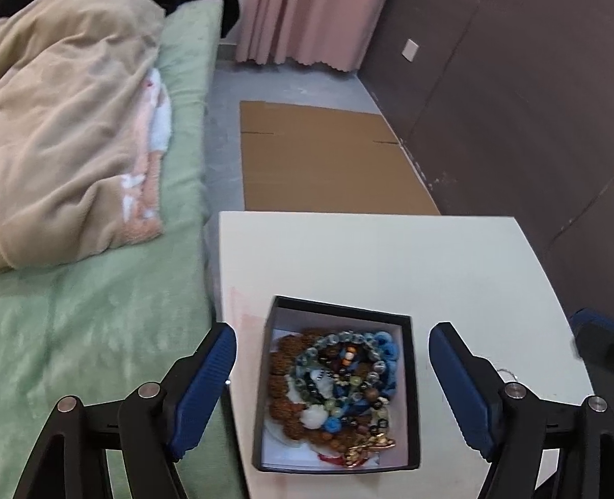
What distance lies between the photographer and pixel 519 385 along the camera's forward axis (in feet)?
0.22

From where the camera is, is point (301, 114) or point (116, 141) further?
point (301, 114)

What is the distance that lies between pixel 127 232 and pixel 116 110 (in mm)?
187

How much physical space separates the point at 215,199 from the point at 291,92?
2.508 feet

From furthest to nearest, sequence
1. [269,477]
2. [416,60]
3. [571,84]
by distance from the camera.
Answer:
[416,60]
[571,84]
[269,477]

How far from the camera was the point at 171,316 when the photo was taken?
246 mm

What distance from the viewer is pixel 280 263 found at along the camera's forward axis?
0.30 m

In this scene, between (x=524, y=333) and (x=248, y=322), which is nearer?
(x=248, y=322)

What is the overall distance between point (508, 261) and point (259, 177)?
800 millimetres

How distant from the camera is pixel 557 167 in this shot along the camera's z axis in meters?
0.60

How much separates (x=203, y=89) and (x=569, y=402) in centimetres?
73.2

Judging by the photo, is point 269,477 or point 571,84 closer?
point 269,477

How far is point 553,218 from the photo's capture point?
629mm

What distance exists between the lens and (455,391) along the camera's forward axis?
0.08m

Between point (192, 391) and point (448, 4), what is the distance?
139.2cm

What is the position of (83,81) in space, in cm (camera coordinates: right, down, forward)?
(-30.0, -21.5, 29.0)

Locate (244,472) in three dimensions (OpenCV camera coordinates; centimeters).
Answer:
(-5.1, 16.9, 19.1)

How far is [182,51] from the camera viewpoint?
538 mm

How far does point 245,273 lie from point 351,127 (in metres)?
1.17

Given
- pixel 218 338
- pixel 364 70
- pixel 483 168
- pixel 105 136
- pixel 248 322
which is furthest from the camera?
pixel 364 70

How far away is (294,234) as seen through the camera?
319 millimetres

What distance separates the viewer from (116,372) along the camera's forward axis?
0.20m

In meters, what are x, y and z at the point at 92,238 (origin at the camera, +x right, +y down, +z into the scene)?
(-0.203, -0.009, 0.247)
